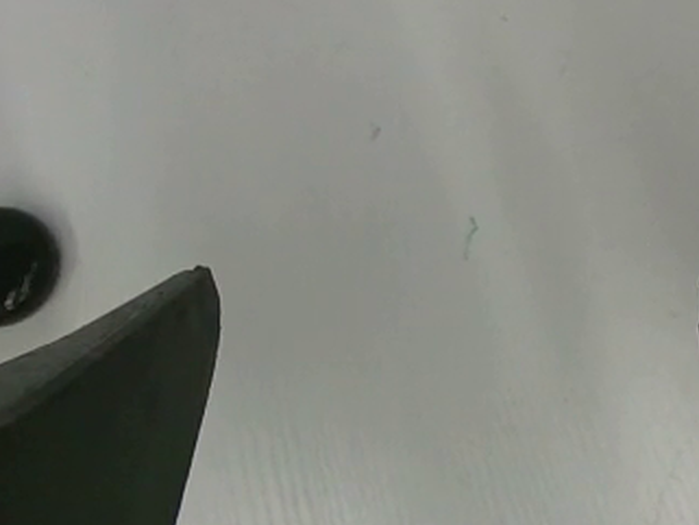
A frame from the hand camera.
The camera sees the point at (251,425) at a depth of 34.6 centimeters.
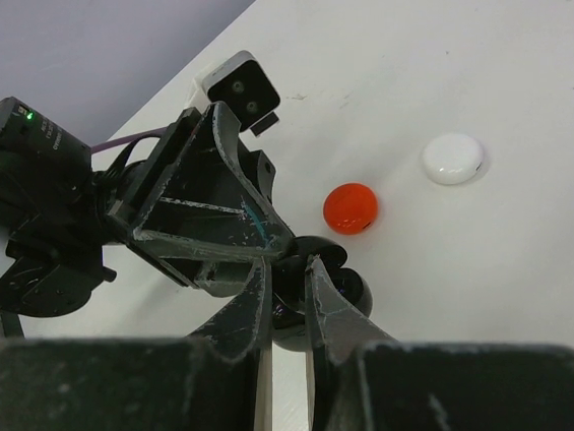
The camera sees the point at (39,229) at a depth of 25.5 centimeters.
